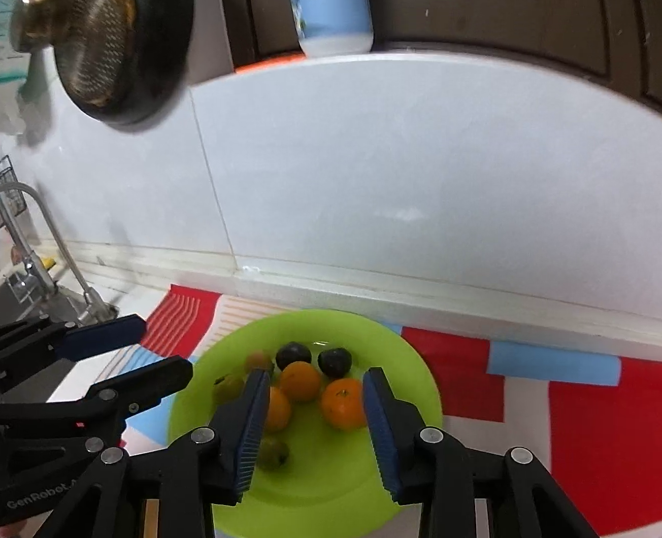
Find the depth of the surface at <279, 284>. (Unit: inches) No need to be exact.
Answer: 13in
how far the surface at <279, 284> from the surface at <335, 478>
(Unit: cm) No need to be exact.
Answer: 20cm
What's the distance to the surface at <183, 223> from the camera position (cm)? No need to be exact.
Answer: 33cm
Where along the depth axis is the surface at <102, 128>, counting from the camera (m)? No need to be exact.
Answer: 0.28m
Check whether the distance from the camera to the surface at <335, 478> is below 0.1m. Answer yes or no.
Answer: No
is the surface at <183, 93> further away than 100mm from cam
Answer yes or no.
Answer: Yes
